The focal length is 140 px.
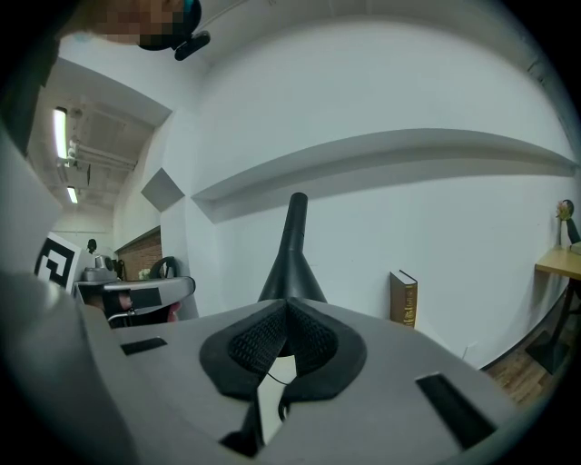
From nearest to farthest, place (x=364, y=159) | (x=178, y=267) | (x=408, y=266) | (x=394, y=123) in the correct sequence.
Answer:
(x=394, y=123) → (x=408, y=266) → (x=364, y=159) → (x=178, y=267)

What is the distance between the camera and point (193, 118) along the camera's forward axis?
2.300 ft

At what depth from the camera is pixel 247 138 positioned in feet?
1.793

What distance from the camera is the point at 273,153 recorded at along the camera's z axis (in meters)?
0.497

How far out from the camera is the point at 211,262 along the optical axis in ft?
2.464

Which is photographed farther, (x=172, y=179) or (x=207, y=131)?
(x=207, y=131)

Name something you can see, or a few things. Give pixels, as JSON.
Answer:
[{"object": "lamp", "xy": [293, 254]}]

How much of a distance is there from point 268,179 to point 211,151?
0.361 m

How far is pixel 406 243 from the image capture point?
0.467 metres

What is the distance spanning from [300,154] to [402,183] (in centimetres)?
45.3

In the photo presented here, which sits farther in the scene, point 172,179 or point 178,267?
point 178,267

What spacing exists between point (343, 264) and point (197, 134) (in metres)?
1.168

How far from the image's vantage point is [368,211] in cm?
52.7

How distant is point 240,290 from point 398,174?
0.989m

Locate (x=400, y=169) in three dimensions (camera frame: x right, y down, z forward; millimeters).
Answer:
(483, -271, 476)

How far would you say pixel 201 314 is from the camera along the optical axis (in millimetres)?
598

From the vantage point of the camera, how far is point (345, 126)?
40.5 centimetres

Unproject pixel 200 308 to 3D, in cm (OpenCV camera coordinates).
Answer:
(-48.7, 41.7, 60.4)
